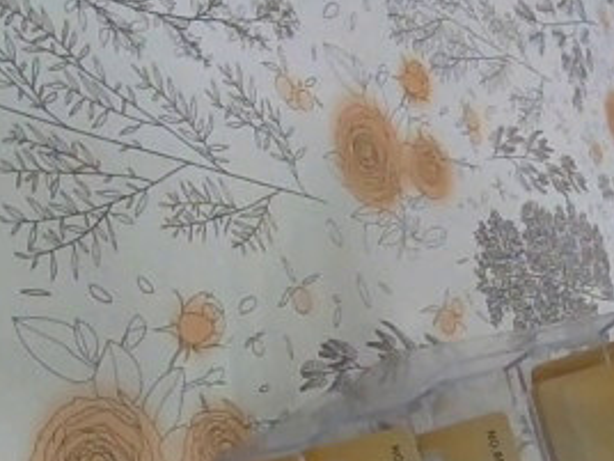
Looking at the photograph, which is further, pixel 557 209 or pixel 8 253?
pixel 557 209

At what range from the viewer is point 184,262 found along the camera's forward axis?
28.1cm

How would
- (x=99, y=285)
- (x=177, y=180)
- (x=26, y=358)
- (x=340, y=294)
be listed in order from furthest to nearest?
1. (x=340, y=294)
2. (x=177, y=180)
3. (x=99, y=285)
4. (x=26, y=358)

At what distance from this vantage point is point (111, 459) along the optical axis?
244mm

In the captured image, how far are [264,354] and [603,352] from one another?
112 mm

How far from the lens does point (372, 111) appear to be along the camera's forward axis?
37.3cm

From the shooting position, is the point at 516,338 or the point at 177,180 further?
the point at 516,338

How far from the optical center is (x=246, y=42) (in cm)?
32.5

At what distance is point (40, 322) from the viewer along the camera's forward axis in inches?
9.45

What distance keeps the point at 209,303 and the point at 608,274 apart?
315mm

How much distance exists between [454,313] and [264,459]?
0.143 meters

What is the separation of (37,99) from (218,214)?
0.212ft

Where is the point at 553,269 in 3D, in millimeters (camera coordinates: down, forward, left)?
(20, 464, -131)

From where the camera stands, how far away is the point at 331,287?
1.077 ft

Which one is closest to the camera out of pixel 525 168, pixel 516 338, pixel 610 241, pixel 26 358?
pixel 26 358

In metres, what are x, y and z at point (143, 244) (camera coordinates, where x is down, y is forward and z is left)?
(0.005, 0.271, 0.047)

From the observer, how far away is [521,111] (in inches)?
18.79

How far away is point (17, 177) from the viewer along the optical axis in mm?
246

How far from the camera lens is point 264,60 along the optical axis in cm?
33.0

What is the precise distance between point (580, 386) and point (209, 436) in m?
0.119

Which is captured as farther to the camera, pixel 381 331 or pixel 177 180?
pixel 381 331

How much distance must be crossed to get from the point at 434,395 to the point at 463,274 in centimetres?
13.4

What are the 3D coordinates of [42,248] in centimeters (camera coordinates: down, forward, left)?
(0.6, 24.6, 6.8)
